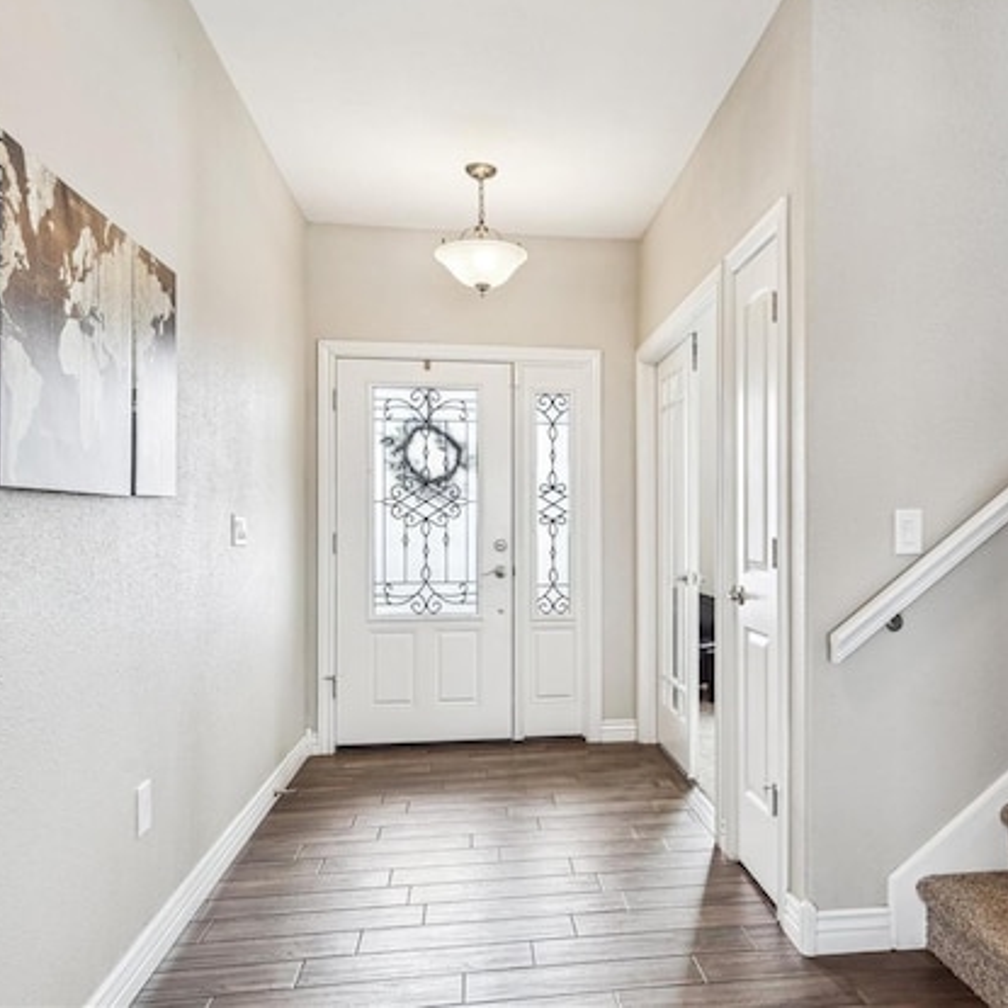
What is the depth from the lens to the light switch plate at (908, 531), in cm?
254.5
